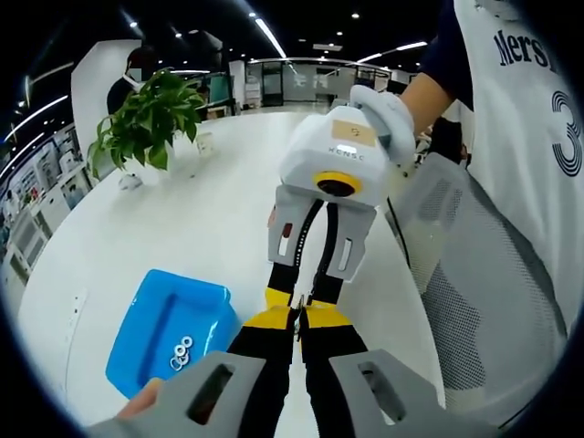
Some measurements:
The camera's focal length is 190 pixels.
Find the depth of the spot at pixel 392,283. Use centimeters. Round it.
23 centimeters.

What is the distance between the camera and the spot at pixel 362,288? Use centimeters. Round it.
23 centimeters.

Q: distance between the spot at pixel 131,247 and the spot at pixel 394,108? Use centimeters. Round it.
45 centimeters.

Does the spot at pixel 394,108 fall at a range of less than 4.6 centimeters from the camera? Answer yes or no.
No.

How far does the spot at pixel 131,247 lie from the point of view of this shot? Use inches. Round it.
11 inches.

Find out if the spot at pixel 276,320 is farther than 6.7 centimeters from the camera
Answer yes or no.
Yes.

